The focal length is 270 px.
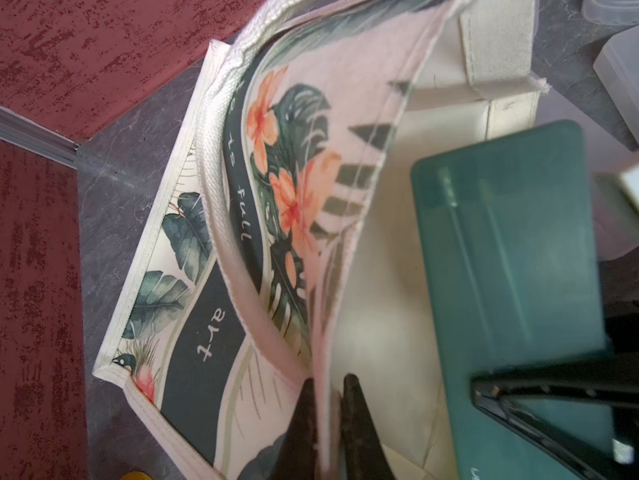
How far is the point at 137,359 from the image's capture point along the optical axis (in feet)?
1.07

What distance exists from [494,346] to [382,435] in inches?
2.68

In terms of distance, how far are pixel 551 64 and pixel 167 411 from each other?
523mm

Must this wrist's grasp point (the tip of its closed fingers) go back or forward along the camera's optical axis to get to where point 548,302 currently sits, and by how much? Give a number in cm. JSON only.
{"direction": "forward", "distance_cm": 1.8}

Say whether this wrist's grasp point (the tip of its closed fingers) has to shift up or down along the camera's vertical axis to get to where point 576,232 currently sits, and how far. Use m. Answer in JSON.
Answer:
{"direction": "up", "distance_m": 0.053}

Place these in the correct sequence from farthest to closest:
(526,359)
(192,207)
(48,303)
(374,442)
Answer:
1. (48,303)
2. (192,207)
3. (526,359)
4. (374,442)

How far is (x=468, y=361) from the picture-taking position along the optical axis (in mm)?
124

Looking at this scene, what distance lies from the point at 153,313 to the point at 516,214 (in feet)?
1.20

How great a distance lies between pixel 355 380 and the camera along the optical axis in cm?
9.0

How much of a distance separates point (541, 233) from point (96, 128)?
2.414 feet

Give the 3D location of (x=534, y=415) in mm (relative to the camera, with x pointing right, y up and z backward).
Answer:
(95, -72, -115)

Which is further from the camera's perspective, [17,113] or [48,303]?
[17,113]

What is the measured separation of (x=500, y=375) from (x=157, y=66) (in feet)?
2.07

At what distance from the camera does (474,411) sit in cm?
11.9

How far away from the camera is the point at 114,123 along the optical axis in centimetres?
51.6

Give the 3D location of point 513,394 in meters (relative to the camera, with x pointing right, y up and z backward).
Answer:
(0.086, -0.064, -0.116)

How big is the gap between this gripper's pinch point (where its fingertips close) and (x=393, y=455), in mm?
79

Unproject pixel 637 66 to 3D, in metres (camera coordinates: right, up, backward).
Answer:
(0.276, 0.141, -0.221)

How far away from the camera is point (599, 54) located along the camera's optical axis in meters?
0.24

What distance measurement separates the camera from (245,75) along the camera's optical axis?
20.0cm

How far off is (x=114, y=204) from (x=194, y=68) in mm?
256

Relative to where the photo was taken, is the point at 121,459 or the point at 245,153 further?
the point at 121,459

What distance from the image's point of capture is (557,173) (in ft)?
0.36

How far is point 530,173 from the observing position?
11.1cm

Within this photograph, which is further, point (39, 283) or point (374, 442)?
point (39, 283)

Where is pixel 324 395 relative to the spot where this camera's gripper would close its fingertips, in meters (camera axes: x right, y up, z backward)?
(-0.002, 0.010, 0.021)

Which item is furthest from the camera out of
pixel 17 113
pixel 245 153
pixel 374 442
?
pixel 17 113
